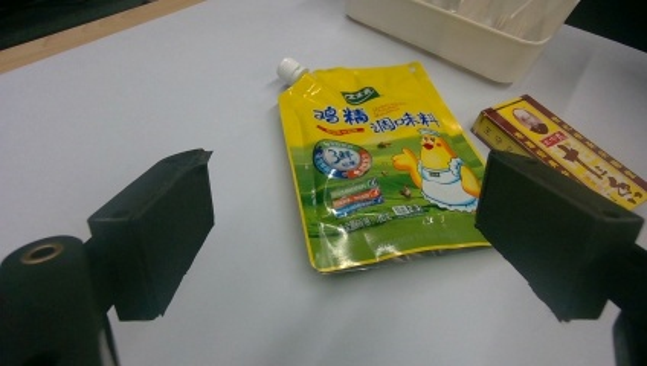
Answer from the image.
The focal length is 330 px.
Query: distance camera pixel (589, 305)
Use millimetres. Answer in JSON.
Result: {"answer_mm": 70}
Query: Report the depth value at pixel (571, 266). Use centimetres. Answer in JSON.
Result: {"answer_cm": 7.0}
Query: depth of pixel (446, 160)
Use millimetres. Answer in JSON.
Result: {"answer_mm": 239}
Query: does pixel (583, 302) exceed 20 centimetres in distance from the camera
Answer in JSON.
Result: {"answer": false}
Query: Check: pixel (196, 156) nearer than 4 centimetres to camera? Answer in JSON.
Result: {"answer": false}
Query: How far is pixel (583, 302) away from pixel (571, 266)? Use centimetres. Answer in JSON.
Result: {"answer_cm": 0.8}
